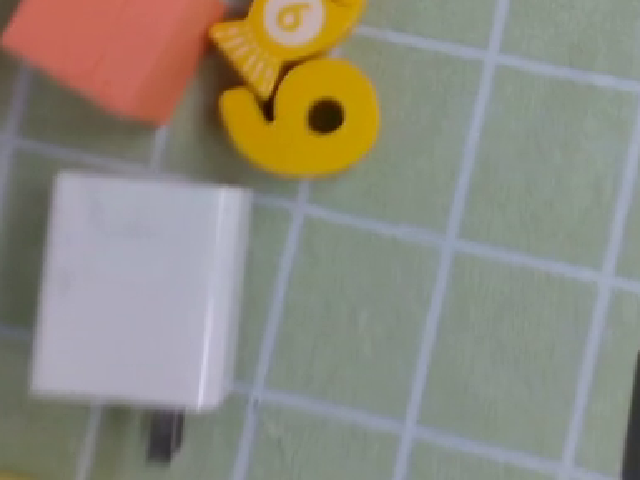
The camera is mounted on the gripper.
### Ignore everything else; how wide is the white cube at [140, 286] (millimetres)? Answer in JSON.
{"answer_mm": 47}

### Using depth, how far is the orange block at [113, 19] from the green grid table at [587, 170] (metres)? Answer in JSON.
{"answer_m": 0.124}

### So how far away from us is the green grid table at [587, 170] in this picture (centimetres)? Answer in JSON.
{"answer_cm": 26.0}

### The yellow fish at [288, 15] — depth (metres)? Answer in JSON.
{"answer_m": 0.254}

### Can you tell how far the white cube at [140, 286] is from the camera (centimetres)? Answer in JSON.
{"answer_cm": 24.0}

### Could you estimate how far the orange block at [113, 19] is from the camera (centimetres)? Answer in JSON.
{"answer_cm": 23.3}

